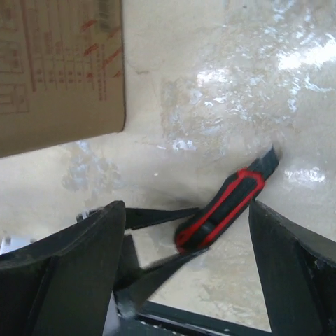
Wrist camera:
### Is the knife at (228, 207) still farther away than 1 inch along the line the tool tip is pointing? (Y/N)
Y

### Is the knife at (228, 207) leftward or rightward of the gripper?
Right, no doubt.

